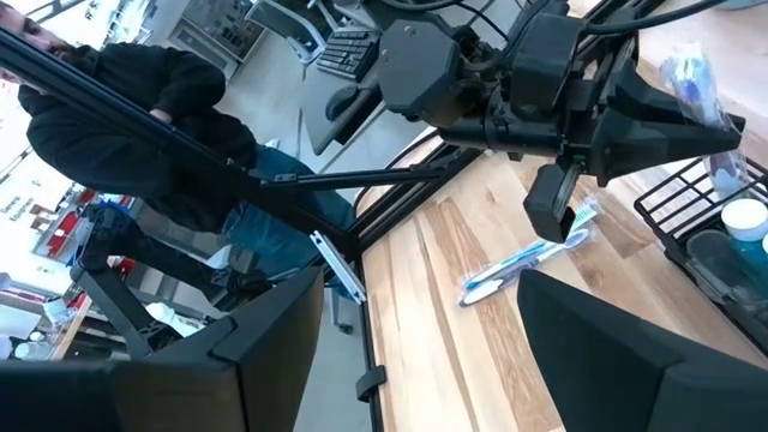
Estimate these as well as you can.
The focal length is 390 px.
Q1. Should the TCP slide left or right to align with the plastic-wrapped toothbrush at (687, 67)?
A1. right

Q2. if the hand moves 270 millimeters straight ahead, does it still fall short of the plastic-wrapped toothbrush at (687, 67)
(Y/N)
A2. N

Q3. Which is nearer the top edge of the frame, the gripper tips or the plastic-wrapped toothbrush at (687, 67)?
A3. the plastic-wrapped toothbrush at (687, 67)

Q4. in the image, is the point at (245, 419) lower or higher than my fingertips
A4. lower

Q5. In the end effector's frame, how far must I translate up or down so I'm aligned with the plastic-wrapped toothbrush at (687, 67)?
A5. 58 millimeters up

